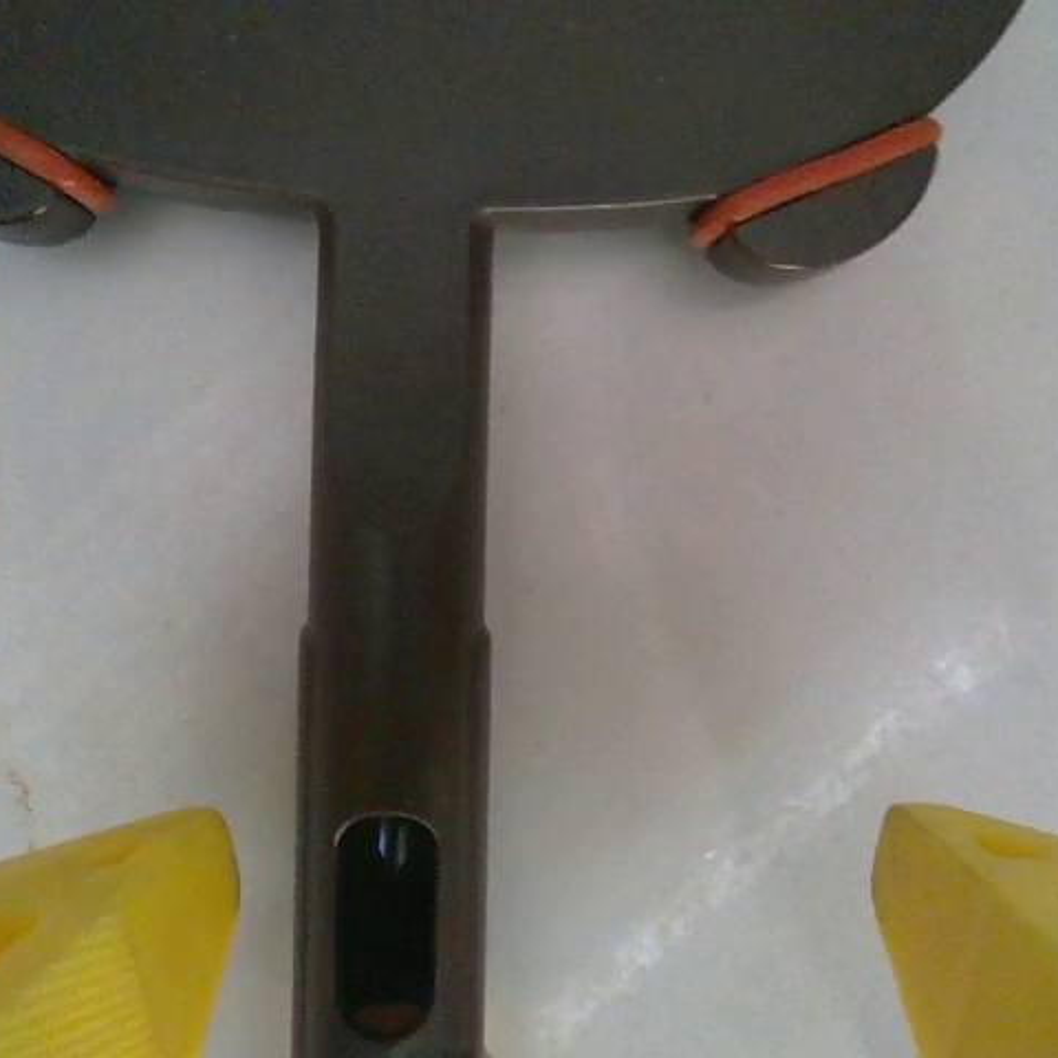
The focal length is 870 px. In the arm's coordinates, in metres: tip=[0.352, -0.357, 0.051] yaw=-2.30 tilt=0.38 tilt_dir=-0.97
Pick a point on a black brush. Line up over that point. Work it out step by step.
Black brush: pixel (430, 100)
Going straight down, the gripper lands at: (535, 758)
Gap right in the image ≈ -0.012 m
Gap up in the image ≈ 0.081 m
Image right, in the arm's axes = (cos(yaw), sin(yaw)) = (cos(-2.30), sin(-2.30)) = (-0.666, -0.746)
Image up, in the arm's axes = (-sin(yaw), cos(yaw)) = (0.746, -0.666)
Move = gap right × image right + gap up × image up = -0.012 × (-0.666, -0.746) + 0.081 × (0.746, -0.666) = (0.068, -0.045) m
New position = tip + move = (0.352, -0.357) + (0.068, -0.045) = (0.420, -0.402) m
Length of the move = √(0.068² + (-0.045)²) = 0.082 m
Lined up to begin with (within 0.02 m)? 0.082 ≥ 0.02, so no
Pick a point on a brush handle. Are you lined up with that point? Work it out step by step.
Brush handle: pixel (395, 662)
Going straight down, the gripper lands at: (535, 758)
Gap right in the image ≈ -0.017 m
Gap up in the image ≈ 0.019 m
Image right, in the arm's axes = (cos(yaw), sin(yaw)) = (cos(-2.30), sin(-2.30)) = (-0.666, -0.746)
Image up, in the arm's axes = (-sin(yaw), cos(yaw)) = (0.746, -0.666)
Move = gap right × image right + gap up × image up = -0.017 × (-0.666, -0.746) + 0.019 × (0.746, -0.666) = (0.025, 0.000) m
New position = tip + move = (0.352, -0.357) + (0.025, 0.000) = (0.377, -0.357) m
Length of the move = √(0.025² + 0.000²) = 0.025 m
Lined up (within 0.02 m)? 0.025 ≥ 0.02, so no
